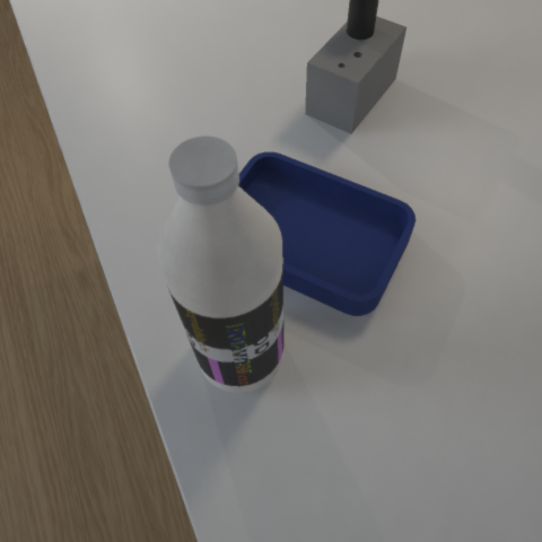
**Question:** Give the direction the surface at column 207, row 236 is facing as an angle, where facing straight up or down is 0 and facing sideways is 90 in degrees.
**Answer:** 63°.

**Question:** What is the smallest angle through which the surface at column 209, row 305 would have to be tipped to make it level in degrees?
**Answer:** 90°.

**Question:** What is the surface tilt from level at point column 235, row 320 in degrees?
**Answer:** 90°.

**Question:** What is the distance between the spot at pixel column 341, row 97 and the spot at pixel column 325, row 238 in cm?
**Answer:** 15.2 cm.

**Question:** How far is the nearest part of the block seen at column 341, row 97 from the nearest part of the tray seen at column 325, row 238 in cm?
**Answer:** 8.1 cm.

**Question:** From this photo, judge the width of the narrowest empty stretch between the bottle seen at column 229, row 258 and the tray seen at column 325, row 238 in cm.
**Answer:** 3.5 cm.

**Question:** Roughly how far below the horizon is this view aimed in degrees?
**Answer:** 58°.

